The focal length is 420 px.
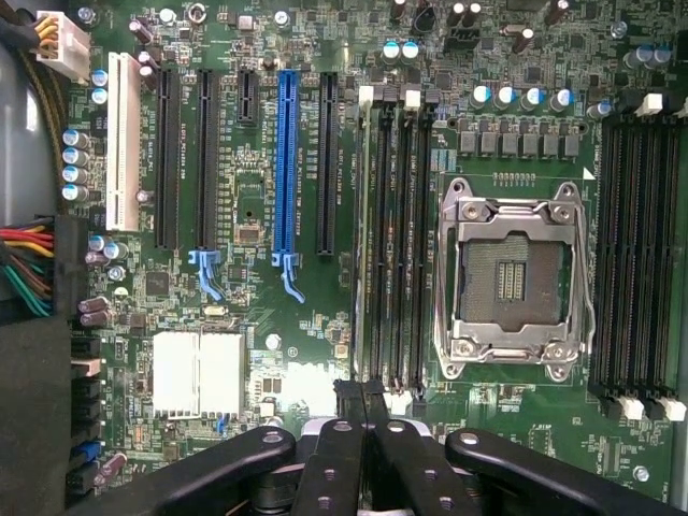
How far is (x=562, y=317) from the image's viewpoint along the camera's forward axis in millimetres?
217

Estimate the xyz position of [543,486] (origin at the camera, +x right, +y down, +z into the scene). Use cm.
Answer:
(4.0, 4.5, 8.4)

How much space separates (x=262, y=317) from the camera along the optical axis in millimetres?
221

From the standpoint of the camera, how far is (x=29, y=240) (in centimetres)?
18.6

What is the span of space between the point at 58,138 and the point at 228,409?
16.4cm

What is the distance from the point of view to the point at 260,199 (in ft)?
0.72

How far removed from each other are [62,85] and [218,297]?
0.14 m

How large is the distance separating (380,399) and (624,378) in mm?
157

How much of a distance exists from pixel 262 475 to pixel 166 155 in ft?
0.55

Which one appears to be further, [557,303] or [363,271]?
[557,303]

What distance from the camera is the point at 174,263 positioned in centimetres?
22.1

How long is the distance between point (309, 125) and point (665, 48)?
187mm

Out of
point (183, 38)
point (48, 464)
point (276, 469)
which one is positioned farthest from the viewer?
point (183, 38)

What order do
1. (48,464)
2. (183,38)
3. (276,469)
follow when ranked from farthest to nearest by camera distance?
(183,38), (48,464), (276,469)

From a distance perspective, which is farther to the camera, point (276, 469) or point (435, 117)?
point (435, 117)

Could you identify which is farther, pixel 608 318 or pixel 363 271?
pixel 608 318

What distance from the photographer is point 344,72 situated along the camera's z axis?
21.6 cm

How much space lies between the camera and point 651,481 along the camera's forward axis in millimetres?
223

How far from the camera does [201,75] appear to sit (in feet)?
0.68

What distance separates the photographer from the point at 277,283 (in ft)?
0.72

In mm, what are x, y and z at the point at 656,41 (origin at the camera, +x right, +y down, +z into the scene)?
(161, -114, 215)

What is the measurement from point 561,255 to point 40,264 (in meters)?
0.25

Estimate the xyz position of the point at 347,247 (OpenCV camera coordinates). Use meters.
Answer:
(0.002, -0.008, 0.219)
